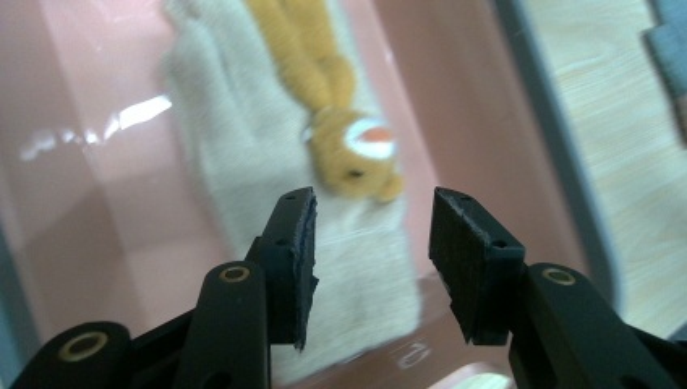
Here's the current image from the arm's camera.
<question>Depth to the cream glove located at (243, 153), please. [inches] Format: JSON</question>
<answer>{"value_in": 5.6}</answer>
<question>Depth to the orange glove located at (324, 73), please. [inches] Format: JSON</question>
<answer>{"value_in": 6.5}</answer>
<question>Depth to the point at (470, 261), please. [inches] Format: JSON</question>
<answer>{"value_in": 3.1}</answer>
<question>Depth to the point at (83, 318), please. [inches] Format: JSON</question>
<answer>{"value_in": 6.2}</answer>
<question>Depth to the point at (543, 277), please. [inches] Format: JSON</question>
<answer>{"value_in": 2.6}</answer>
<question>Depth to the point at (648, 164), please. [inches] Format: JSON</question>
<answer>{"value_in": 11.6}</answer>
